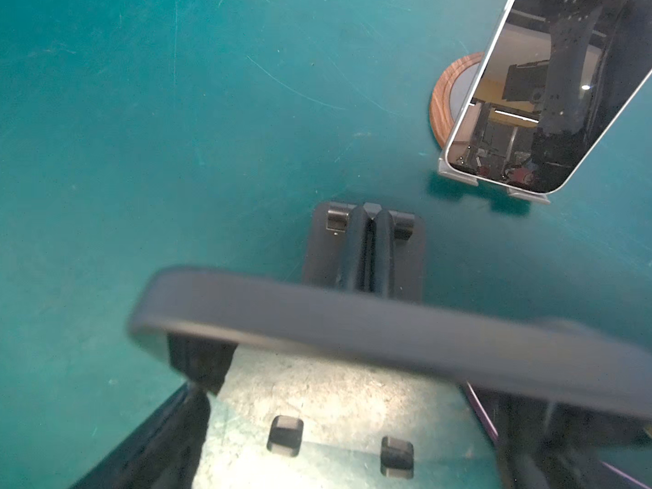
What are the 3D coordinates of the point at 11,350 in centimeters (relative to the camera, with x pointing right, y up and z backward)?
(-18.1, -5.6, -18.7)

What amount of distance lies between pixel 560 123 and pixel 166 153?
24.2cm

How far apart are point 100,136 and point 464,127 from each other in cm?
24.1

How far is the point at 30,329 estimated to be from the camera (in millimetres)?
189

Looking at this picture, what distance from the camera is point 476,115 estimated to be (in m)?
0.162

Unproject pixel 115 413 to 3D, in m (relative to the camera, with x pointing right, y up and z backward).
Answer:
(-0.115, -0.086, -0.177)

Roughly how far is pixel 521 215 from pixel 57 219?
30.1 centimetres

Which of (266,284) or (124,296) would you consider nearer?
(266,284)

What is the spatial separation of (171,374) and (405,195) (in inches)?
6.83

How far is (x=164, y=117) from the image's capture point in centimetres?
22.0

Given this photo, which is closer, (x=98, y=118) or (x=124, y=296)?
(x=124, y=296)

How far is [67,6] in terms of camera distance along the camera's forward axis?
246 millimetres

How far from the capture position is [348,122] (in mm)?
216

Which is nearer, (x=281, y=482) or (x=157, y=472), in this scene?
(x=157, y=472)

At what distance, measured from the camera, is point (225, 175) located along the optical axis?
0.209m

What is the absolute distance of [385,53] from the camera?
0.229 m

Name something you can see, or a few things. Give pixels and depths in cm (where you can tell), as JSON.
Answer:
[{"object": "dark-cased phone", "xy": [398, 339]}, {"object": "black phone stand", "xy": [367, 248], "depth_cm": 14.1}, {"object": "wooden-based stand", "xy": [445, 101], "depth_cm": 18.6}]

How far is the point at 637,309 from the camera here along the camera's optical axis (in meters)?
0.180
